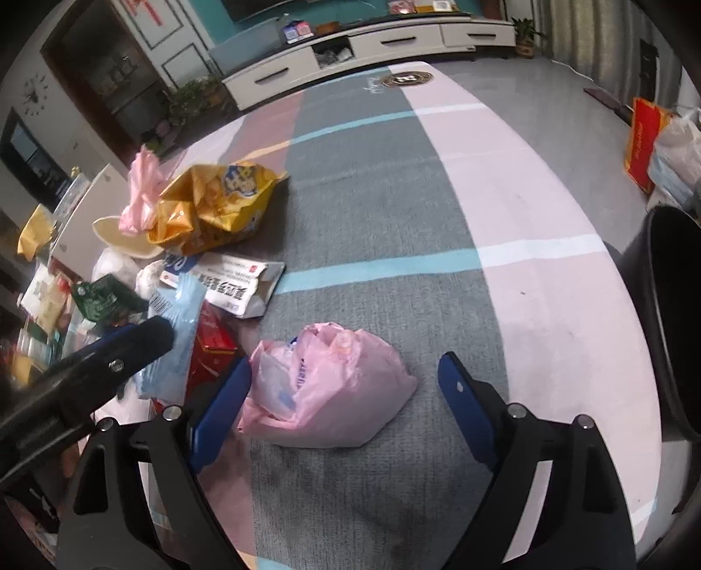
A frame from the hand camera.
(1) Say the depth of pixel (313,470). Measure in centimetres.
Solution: Depth: 13 cm.
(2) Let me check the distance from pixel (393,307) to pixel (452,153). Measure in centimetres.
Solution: Around 16 cm, point to point.
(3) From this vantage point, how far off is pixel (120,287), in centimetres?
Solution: 15 cm, roughly.
